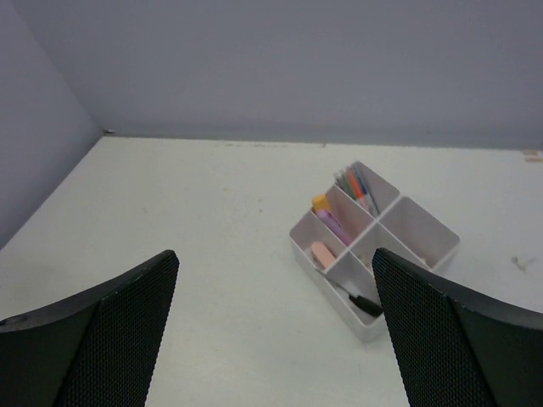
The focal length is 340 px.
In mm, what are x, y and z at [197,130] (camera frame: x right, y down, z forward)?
(-216, -209, 888)

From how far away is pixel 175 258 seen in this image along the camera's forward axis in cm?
14.8

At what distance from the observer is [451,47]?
55.9 cm

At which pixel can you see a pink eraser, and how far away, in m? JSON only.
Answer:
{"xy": [322, 253], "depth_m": 0.521}

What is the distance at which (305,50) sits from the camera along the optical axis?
63.4 centimetres

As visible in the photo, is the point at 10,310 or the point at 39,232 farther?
the point at 39,232

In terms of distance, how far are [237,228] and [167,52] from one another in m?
0.422

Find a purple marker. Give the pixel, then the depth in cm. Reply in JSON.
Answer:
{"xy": [335, 227], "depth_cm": 49.3}

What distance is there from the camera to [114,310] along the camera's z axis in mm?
92

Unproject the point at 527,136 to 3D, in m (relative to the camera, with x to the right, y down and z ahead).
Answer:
(0.487, -0.140, 0.645)

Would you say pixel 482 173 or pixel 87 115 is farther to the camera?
pixel 87 115

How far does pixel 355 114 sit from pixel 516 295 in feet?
1.457

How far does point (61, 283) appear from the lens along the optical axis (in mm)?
638

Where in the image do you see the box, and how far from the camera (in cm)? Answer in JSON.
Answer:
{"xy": [433, 254], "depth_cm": 45.2}

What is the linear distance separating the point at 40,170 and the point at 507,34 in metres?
1.045

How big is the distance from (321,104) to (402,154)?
200 millimetres

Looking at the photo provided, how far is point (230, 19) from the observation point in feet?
2.063

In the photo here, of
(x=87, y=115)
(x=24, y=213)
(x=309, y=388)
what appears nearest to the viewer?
(x=309, y=388)

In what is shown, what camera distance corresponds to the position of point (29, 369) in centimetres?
6.1

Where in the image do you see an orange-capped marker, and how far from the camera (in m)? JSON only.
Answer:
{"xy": [321, 203], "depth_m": 0.499}

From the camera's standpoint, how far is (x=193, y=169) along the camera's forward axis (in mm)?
783

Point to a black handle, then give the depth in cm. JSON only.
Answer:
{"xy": [365, 303], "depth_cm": 44.3}
